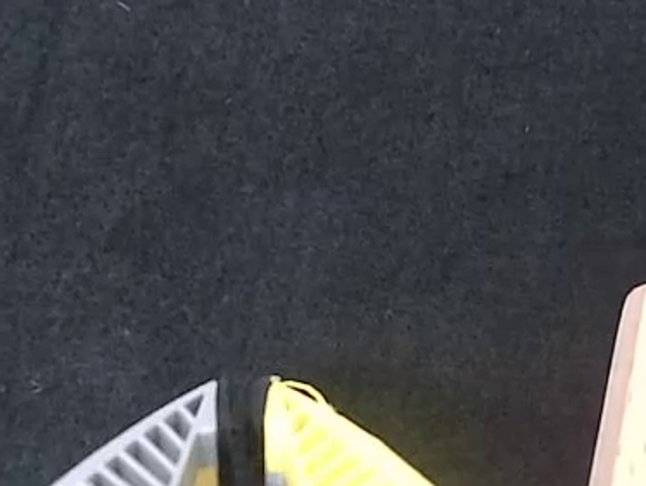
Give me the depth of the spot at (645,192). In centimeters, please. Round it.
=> Approximately 17 cm.
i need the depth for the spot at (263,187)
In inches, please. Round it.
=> Approximately 6 in.
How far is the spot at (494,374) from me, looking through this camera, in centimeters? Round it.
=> Approximately 15 cm.
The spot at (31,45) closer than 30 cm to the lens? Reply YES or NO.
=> YES.
